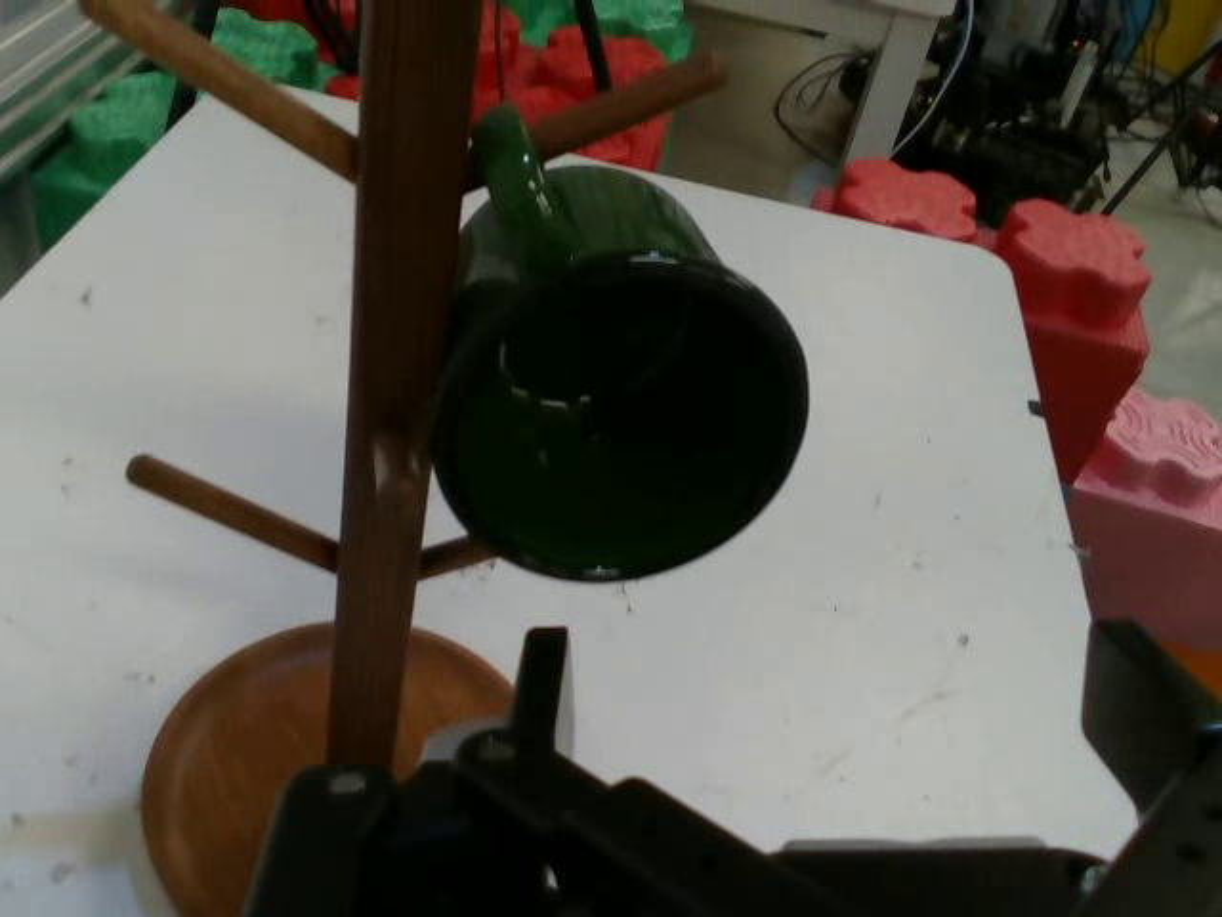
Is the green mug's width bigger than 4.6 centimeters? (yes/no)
Yes.
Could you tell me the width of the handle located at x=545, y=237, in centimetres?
1.3 centimeters.
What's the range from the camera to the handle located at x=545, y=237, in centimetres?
25.7 centimeters.
